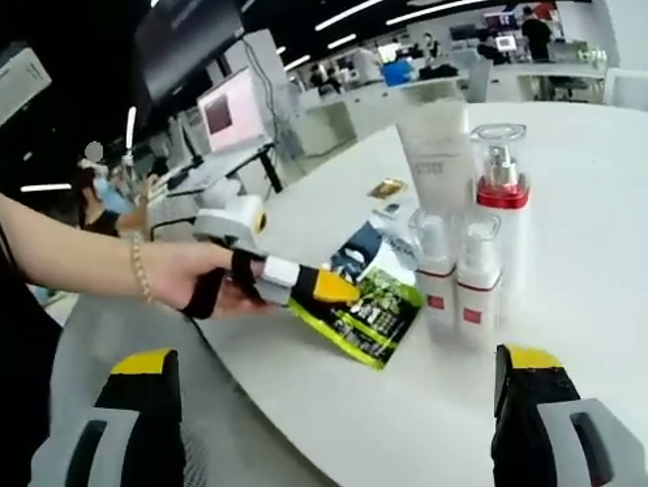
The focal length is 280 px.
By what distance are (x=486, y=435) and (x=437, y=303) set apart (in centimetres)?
11.6

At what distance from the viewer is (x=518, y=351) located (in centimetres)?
8.0

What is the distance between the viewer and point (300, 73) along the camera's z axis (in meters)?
4.671

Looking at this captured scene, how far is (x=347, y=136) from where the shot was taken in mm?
3828

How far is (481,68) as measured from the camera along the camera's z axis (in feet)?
5.073

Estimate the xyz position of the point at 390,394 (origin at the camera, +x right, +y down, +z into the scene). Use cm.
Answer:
(5.4, 12.7, 20.2)

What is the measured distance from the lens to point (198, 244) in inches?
10.05

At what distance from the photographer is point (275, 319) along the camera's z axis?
0.335 m

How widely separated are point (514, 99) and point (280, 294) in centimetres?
237.1

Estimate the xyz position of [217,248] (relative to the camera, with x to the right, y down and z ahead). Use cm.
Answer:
(-10.5, 0.6, 25.7)

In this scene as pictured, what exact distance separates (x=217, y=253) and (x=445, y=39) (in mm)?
5593

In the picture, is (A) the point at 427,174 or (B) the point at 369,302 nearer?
(A) the point at 427,174

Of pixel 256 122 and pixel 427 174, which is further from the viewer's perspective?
pixel 256 122

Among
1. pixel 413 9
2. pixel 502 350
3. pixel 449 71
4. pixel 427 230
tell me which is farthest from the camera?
pixel 413 9

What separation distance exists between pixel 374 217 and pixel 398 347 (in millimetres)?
256

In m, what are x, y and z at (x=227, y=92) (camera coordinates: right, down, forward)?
(-0.315, -0.479, 0.751)

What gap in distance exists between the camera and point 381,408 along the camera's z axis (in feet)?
0.641

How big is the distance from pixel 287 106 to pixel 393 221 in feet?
11.959

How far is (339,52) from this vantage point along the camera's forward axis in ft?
14.444

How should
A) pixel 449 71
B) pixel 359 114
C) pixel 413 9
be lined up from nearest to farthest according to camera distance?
pixel 449 71
pixel 359 114
pixel 413 9

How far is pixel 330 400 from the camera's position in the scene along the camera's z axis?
0.218 metres

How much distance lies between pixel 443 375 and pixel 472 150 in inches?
6.98
